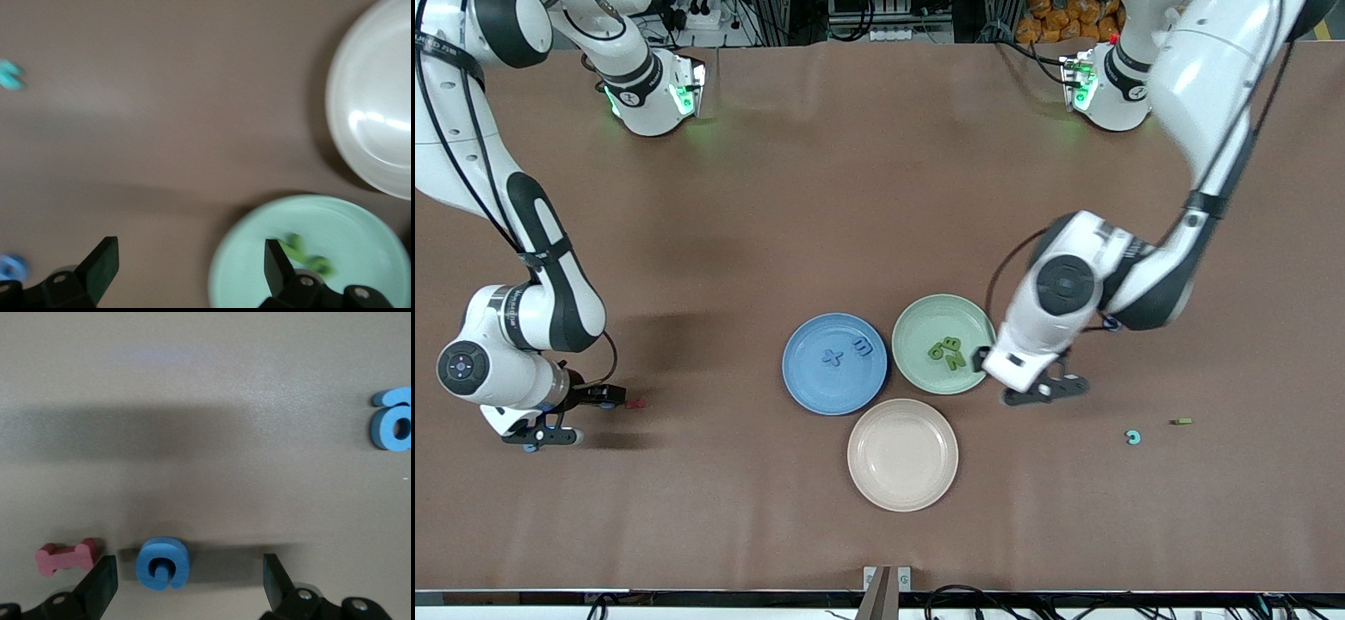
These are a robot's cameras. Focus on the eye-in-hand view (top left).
Give me the side offset to the green plate located at (257, 270), measured from the fingertips. In cm, please.
Right: 6.5 centimetres
gripper pushed 20 centimetres where it points... still short of the green plate located at (257, 270)?
No
what sideways move puts the gripper in line with the green letters located at (302, 256)? In cm, please.
Right: 11.1 centimetres
If the hand keeps moving straight where it points, how far until the fingertips are level with the green letters located at (302, 256)? In cm, please.
9.3 centimetres
in gripper frame, up/down to the green letters located at (302, 256)? In cm, please.
Down: 5.2 centimetres
